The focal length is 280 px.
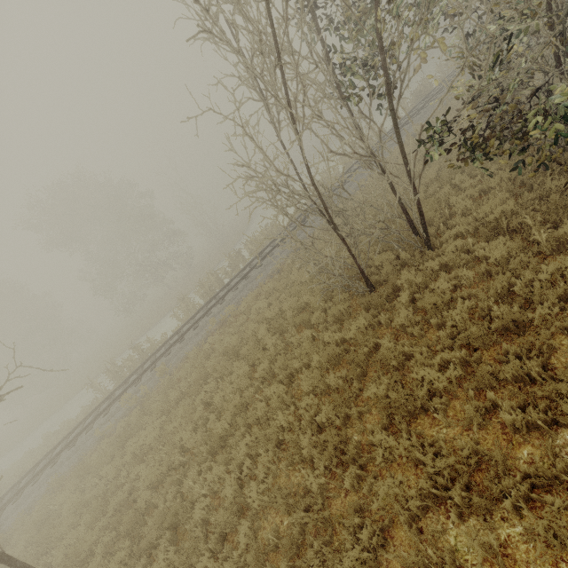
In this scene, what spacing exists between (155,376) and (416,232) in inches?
527

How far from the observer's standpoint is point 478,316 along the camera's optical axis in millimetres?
5703

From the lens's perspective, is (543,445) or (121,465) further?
(121,465)

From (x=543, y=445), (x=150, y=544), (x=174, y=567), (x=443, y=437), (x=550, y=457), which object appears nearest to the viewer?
(x=550, y=457)

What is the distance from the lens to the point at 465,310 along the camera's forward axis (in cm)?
541

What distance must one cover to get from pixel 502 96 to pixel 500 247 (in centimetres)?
284

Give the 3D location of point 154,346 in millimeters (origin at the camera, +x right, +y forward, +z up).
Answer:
(-8525, 18750, -4131)

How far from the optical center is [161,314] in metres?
29.5

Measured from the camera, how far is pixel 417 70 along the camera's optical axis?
6.07 meters

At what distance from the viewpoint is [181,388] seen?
1166cm

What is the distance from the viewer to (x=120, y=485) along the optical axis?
9109mm

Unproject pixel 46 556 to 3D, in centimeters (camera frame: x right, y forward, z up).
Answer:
(-772, 923, -884)

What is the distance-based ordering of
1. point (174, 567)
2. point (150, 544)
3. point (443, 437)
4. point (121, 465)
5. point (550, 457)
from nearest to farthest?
point (550, 457) → point (443, 437) → point (174, 567) → point (150, 544) → point (121, 465)

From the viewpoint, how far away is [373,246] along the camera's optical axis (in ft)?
34.1

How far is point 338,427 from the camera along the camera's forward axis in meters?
5.86

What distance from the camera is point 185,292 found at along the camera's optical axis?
29.9 metres

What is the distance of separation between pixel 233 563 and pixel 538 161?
9359mm

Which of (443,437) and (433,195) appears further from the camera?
(433,195)

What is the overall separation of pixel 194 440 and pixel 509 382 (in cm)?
747

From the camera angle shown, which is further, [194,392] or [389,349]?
[194,392]

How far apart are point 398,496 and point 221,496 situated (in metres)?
3.85
